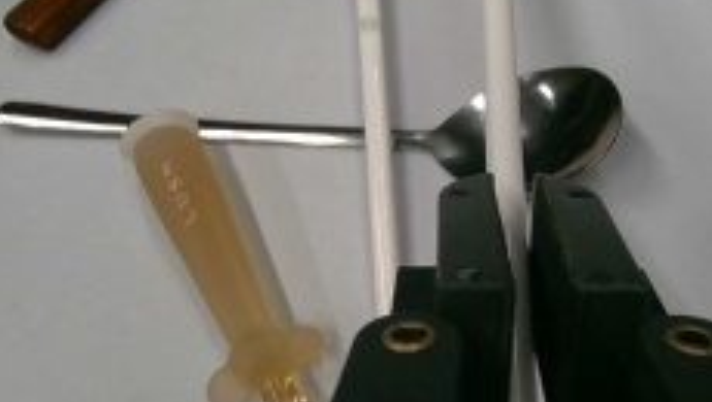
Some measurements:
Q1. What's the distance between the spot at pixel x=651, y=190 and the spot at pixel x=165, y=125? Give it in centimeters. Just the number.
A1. 13.1

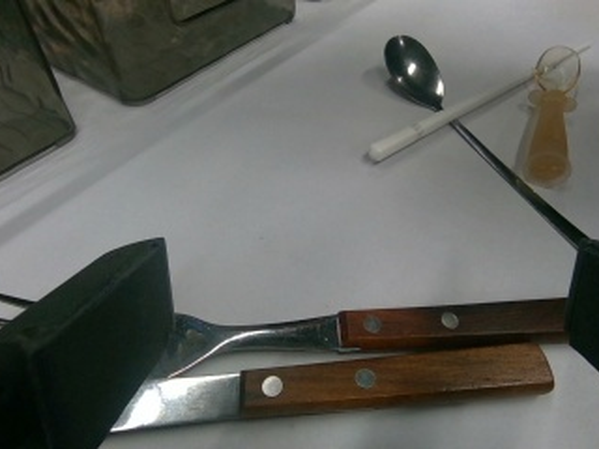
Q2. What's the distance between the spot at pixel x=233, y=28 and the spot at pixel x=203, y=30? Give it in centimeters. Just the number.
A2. 2.5

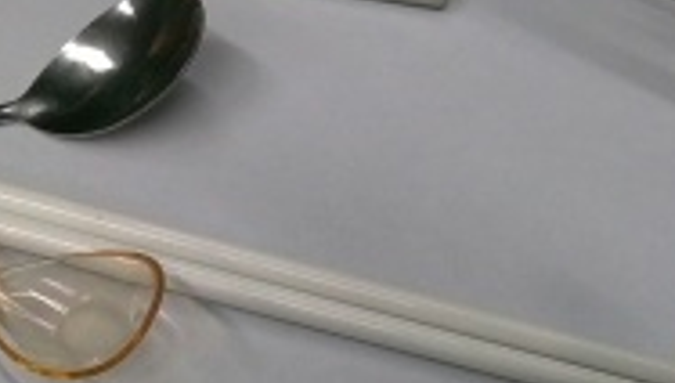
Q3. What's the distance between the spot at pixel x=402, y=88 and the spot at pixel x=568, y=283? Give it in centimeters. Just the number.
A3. 6.0

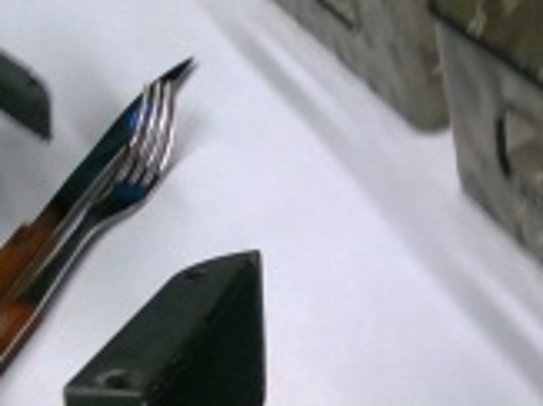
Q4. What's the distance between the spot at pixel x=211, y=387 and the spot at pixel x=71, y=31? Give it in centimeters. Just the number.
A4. 36.1

